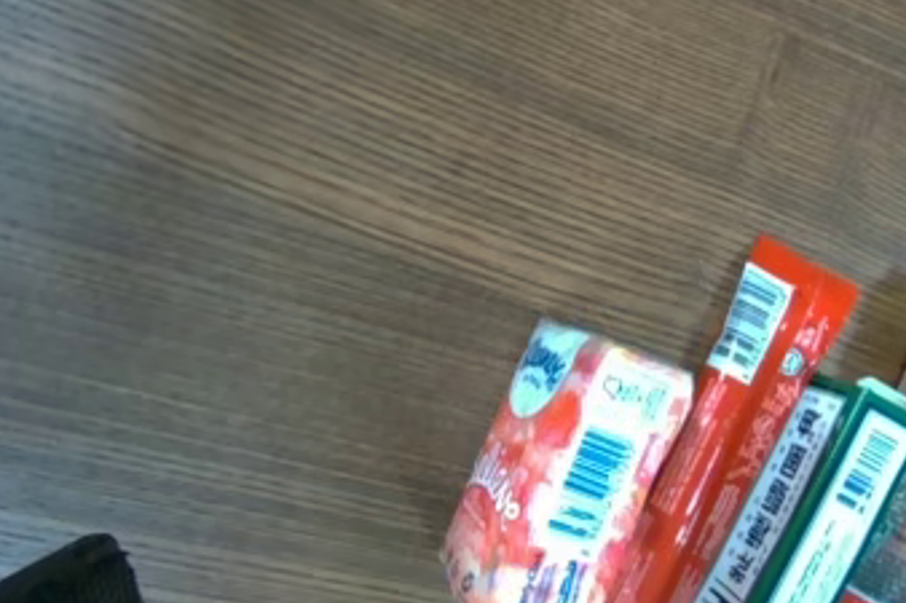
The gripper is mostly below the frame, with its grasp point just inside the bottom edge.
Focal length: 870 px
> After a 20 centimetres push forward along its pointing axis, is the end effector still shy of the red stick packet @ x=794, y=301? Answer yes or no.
No
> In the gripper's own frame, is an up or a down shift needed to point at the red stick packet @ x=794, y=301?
Down
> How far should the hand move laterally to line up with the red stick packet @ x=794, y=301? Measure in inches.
2.6 inches right
